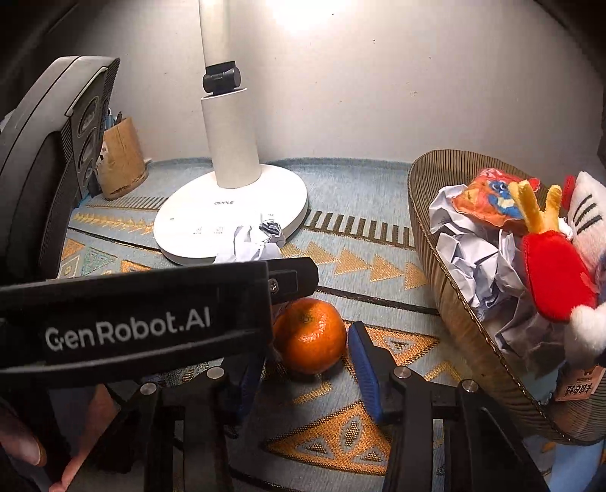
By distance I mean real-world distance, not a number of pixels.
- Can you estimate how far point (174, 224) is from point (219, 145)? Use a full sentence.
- As the crow flies, point (219, 145) to point (174, 224) is 3.4 inches.
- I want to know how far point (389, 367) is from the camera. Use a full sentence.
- Point (389, 367) appears at a camera distance of 3.2 inches.
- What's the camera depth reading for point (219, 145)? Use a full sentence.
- From the viewpoint of this photo, point (219, 145) is 7.4 inches away.
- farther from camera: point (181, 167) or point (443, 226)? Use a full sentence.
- Depth comparison of point (181, 167) and point (443, 226): the farther is point (181, 167).
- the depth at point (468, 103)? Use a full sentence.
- The range from the camera to point (468, 103) is 5.9 inches.
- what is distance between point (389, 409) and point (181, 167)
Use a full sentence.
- The real-world distance between point (389, 409) and point (181, 167) is approximately 15.3 inches.
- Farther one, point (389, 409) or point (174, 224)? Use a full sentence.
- Ranking point (389, 409) and point (174, 224) by depth, the farther comes out as point (174, 224).
